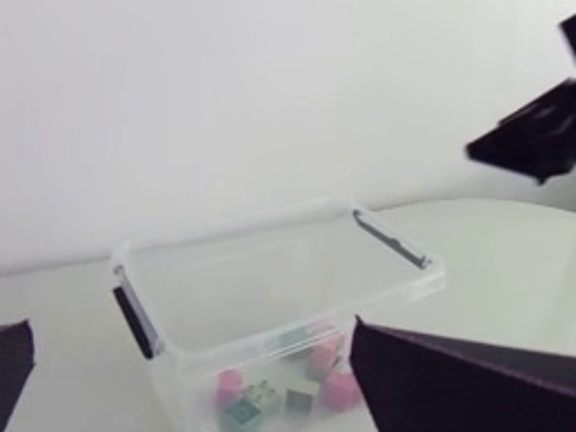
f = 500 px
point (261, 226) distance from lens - 56 cm
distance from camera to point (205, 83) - 73 cm
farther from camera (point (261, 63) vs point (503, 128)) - Point (261, 63)
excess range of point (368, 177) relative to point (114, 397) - 45 cm
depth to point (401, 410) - 9 cm
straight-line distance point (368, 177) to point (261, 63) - 32 cm
